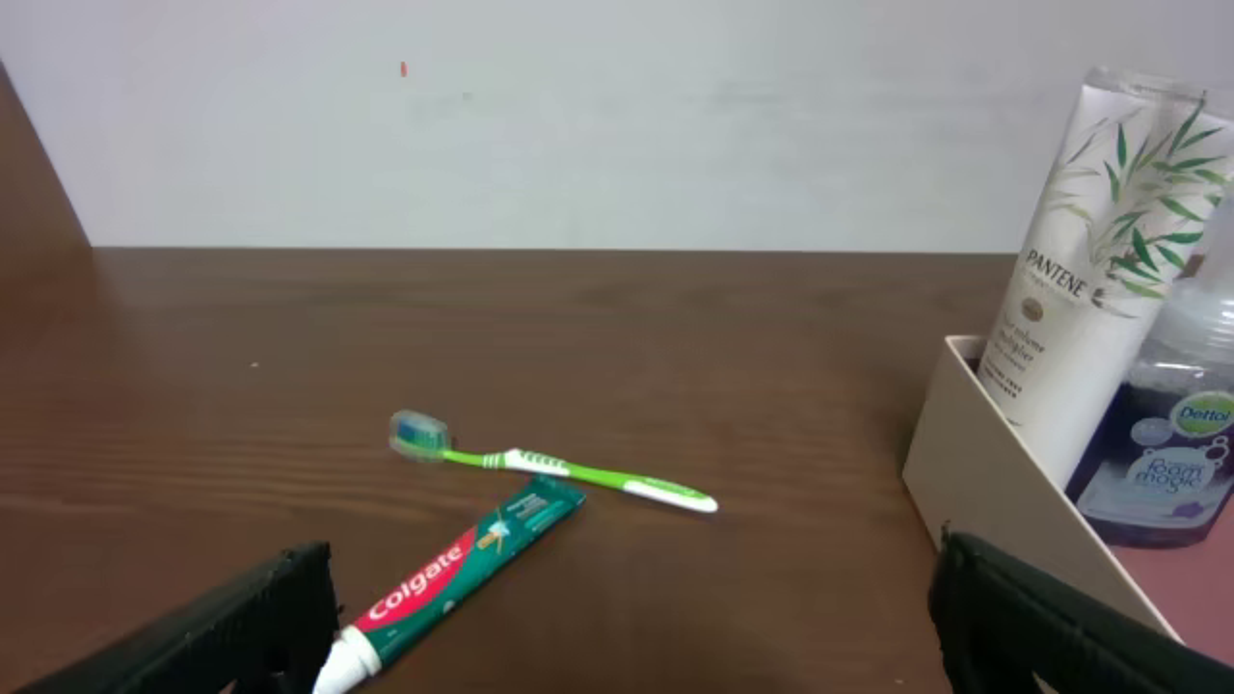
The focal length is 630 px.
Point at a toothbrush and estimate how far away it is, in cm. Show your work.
Position in the image: (417, 432)
Opposite edges: (391, 430), (715, 511)
Span in the image = sqrt((715 - 391)**2 + (511 - 430)**2) = 334 px
Physical span ~ 18.8 cm
Depth = focal length * physical span / span in the image = 630 * 18.8 / 334 = 35.5 cm
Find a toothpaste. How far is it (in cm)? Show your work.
Position in the image: (396, 623)
Opposite edges: (425, 564), (456, 602)
Span in the image = sqrt((456 - 425)**2 + (602 - 564)**2) = 49 px
Physical span ~ 2.1 cm
Depth = focal length * physical span / span in the image = 630 * 2.1 / 49 = 27.0 cm
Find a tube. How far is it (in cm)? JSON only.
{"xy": [1142, 172], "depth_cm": 20.8}
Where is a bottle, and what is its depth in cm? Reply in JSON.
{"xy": [1150, 484], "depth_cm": 28.3}
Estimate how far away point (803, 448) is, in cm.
37.2
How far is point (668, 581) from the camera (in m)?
0.292
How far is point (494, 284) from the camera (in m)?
0.558
